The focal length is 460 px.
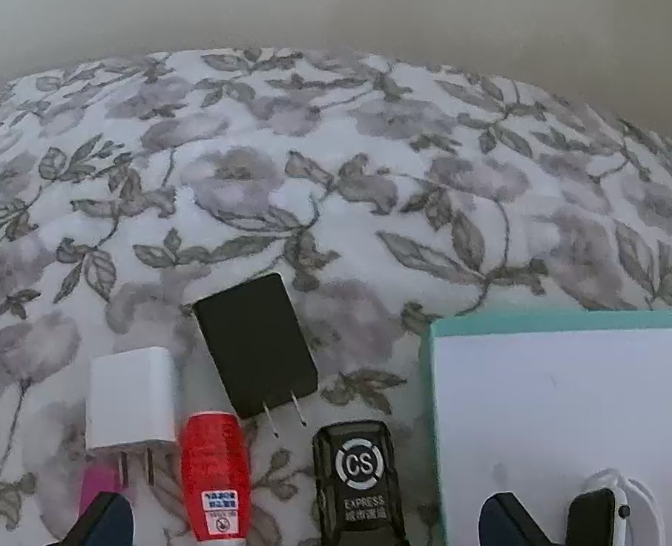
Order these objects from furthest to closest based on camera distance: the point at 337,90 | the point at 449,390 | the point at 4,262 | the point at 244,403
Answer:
the point at 337,90 → the point at 4,262 → the point at 449,390 → the point at 244,403

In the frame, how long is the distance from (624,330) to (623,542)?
109 millimetres

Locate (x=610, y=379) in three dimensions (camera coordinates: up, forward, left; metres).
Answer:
(-0.046, 0.199, -0.142)

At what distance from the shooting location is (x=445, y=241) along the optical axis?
24.5cm

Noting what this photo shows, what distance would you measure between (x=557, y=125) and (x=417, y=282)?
0.710ft

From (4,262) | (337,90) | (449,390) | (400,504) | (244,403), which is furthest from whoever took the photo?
(337,90)

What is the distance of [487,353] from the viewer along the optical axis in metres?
0.20

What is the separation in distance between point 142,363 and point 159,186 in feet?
0.47

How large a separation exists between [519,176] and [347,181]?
0.12 m

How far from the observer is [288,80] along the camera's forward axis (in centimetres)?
35.2

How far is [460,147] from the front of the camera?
0.988ft

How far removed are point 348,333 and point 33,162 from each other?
0.973 ft

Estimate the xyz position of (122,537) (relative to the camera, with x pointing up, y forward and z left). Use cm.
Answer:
(-6.3, 8.9, 5.3)

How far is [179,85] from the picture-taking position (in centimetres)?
35.7

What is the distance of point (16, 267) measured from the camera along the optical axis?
0.24m

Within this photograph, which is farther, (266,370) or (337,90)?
(337,90)

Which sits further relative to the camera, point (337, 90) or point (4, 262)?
point (337, 90)

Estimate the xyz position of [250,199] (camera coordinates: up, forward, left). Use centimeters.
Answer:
(4.4, 25.9, 4.8)

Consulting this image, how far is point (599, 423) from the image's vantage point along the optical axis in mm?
186

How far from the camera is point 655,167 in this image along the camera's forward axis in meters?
0.32

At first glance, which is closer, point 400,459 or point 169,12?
point 400,459

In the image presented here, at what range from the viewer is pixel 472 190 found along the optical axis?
275mm
